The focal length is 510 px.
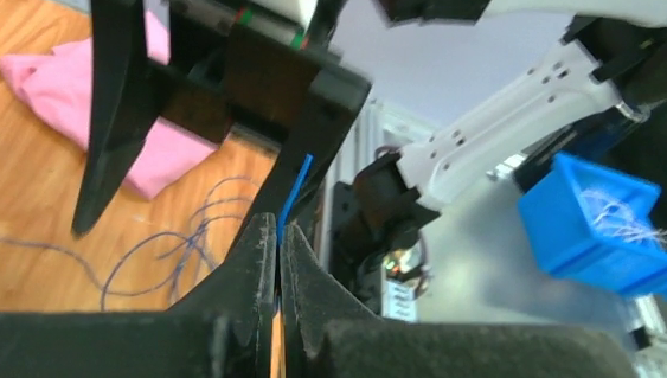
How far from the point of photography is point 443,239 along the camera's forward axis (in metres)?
0.746

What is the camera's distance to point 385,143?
817 mm

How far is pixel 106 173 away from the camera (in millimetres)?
226

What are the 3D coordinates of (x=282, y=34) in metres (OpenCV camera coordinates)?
(-0.020, -0.060, 0.195)

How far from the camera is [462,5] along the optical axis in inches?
11.14

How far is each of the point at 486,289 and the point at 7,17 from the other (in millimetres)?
727

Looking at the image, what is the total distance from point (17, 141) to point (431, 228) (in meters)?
0.541

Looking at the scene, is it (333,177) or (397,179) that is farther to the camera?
(333,177)

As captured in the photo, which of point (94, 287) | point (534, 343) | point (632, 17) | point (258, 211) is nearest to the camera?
point (534, 343)

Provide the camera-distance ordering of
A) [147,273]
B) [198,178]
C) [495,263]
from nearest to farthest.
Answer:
1. [147,273]
2. [198,178]
3. [495,263]

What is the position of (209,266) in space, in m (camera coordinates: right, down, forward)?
(-0.134, 0.082, 0.541)

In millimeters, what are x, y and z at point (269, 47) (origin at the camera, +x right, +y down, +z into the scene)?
(-25, -56, 198)

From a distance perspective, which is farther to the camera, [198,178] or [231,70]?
[198,178]

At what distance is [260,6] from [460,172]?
354mm

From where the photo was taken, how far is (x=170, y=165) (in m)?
0.565

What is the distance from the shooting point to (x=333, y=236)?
2.105ft

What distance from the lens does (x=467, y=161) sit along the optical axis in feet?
1.659

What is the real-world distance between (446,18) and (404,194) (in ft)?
0.860

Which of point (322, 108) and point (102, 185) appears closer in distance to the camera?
point (322, 108)

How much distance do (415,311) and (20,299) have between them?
0.434 m

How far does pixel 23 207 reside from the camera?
47.5 cm

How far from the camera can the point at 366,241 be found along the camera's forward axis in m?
0.596

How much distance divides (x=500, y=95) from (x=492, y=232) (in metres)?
0.358
